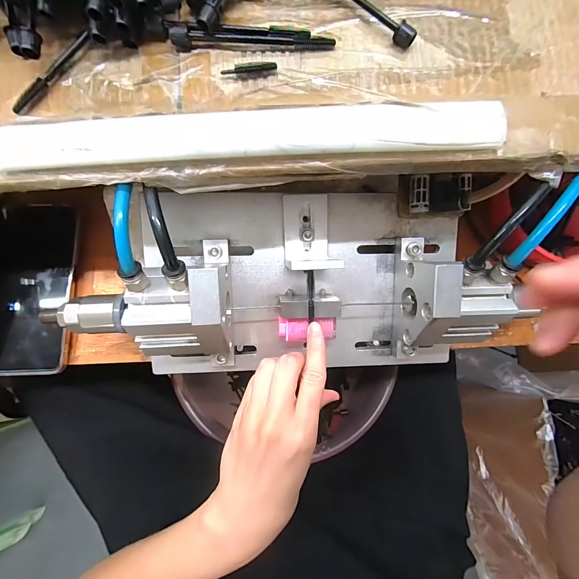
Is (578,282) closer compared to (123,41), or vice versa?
(578,282)

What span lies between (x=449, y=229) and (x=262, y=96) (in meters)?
0.193

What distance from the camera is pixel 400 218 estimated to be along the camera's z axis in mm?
264

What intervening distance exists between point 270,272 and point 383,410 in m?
0.309

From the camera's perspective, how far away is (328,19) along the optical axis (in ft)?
0.635

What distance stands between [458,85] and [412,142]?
57 mm

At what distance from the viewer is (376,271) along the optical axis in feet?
0.888

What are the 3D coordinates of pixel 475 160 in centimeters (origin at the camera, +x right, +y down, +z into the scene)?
(11.4, -7.9, 18.3)

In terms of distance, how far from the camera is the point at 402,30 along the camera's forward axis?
181 millimetres

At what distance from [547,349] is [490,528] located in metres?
0.838

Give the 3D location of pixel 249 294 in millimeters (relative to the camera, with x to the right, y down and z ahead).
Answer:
(-35, 4, 265)

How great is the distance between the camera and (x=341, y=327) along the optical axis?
0.277 m

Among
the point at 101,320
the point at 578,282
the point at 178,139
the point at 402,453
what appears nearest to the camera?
the point at 578,282

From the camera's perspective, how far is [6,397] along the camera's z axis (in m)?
0.315

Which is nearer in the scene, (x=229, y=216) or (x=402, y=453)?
(x=229, y=216)

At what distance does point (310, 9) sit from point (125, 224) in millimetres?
183

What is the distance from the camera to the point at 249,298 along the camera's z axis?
10.44 inches

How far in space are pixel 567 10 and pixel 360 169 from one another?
179mm

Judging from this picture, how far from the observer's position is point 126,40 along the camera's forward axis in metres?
0.181

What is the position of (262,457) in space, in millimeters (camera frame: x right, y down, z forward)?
(-18, 108, 193)

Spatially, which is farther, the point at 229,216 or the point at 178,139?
the point at 229,216

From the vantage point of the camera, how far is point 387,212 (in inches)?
10.35

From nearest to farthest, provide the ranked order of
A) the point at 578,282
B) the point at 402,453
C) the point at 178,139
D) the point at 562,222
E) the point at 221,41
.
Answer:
the point at 578,282
the point at 178,139
the point at 221,41
the point at 562,222
the point at 402,453
